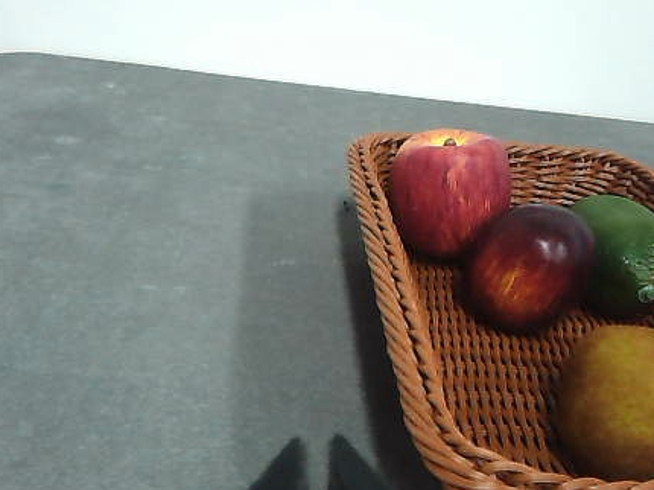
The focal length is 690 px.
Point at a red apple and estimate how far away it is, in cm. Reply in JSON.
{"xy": [450, 172], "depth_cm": 37.1}
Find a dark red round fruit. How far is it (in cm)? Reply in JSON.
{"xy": [528, 260], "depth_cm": 32.6}
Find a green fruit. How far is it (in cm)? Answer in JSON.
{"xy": [636, 256], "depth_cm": 35.2}
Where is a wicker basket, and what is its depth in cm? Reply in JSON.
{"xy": [478, 382], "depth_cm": 31.9}
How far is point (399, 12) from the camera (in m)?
0.675
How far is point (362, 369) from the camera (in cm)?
33.2
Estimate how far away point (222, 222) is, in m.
0.439
